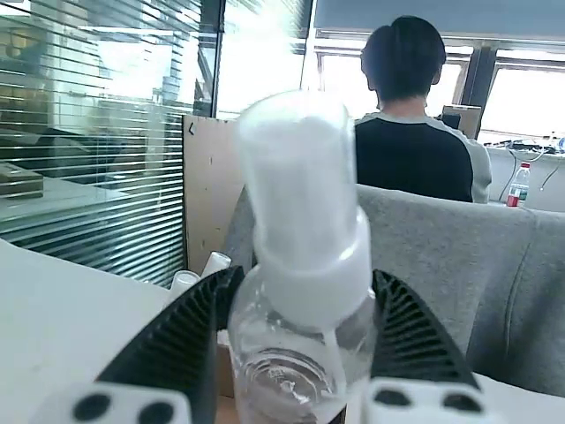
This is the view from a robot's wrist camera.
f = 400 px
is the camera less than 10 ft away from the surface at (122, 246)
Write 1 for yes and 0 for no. 1
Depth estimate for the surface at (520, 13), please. The depth of the surface at (520, 13) is 7.0 ft.
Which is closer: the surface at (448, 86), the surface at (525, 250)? Comparing how far the surface at (448, 86) and the surface at (525, 250) are from the camera, the nearer is the surface at (525, 250).
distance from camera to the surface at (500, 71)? Along the camera's viewing axis, the surface at (500, 71) is 7.3 ft out.
